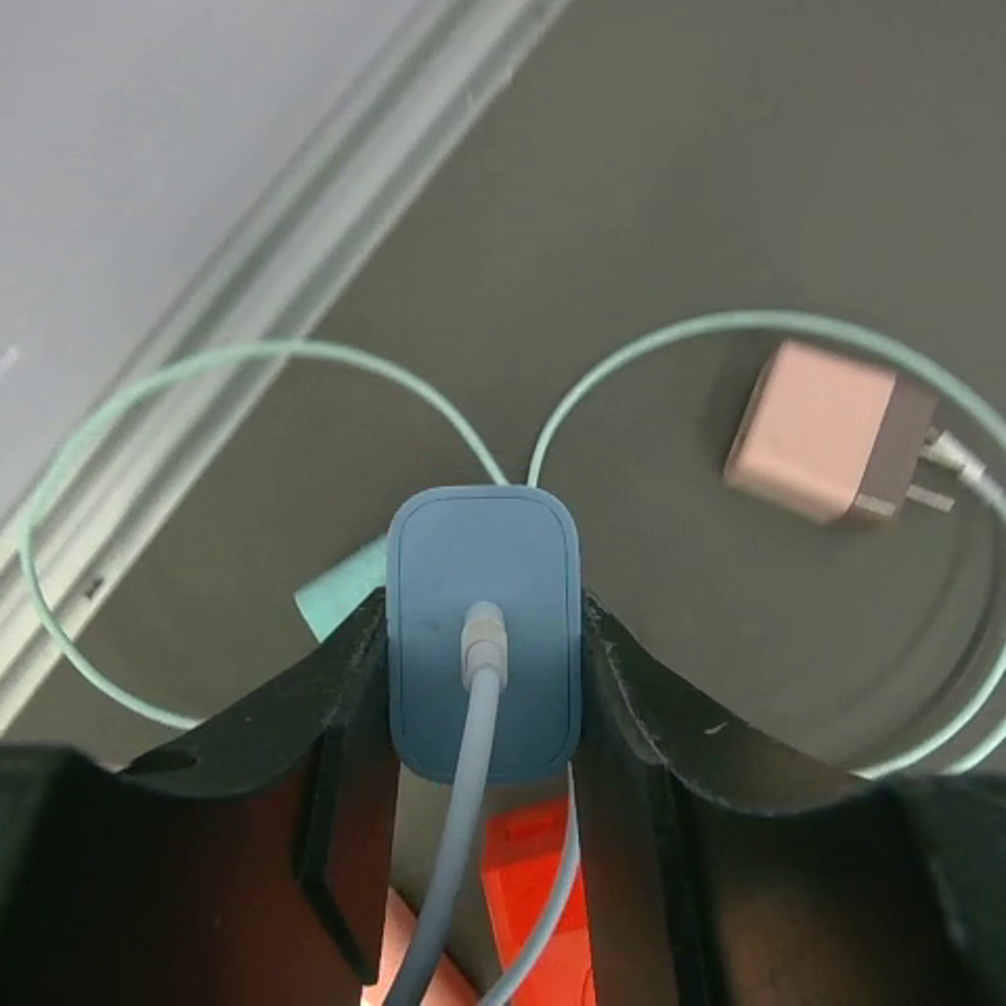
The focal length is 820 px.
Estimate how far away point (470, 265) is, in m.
0.26
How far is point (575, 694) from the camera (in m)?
0.12
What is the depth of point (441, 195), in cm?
26.5
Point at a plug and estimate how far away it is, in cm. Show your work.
Position in the image: (830, 441)
Edges: (827, 520), (879, 365)
Apparent size = √((879 - 827)² + (520 - 365)²) = 163 px
Real size ≈ 4.5 cm
Depth = focal length × real size / apparent size = 820 × 4.5 / 163 = 22.6 cm
